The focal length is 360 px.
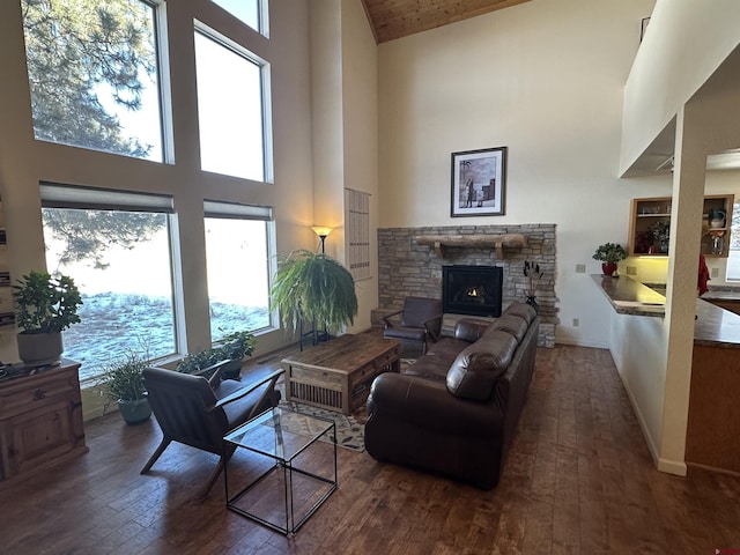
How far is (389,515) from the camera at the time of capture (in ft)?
6.63

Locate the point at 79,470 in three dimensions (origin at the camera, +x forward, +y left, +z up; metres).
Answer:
(2.47, 1.97, -1.31)

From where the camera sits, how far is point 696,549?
177cm

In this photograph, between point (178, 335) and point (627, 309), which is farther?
point (178, 335)

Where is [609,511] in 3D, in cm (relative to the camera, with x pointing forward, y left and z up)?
(203, -134, -131)

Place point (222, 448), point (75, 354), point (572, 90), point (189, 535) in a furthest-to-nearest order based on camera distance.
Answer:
point (572, 90) > point (75, 354) > point (222, 448) > point (189, 535)

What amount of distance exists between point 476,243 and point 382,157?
231 cm

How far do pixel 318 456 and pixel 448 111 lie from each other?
17.5 feet

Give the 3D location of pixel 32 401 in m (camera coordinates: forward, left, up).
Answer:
(2.39, 2.22, -0.82)

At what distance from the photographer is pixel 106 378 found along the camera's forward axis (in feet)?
10.6

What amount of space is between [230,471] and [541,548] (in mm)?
1902

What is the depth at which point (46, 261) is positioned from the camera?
291 cm

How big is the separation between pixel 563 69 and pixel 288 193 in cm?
422

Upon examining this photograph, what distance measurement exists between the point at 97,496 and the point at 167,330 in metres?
1.92

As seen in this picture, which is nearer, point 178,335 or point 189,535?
point 189,535

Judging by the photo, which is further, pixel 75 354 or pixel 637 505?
pixel 75 354

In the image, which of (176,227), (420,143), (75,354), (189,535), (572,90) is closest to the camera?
(189,535)

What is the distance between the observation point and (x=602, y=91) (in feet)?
15.9

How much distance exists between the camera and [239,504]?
6.98 ft

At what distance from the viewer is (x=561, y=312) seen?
527 cm

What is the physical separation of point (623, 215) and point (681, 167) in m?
3.04

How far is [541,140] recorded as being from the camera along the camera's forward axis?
5.25 metres

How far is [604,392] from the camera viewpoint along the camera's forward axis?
3.62 meters
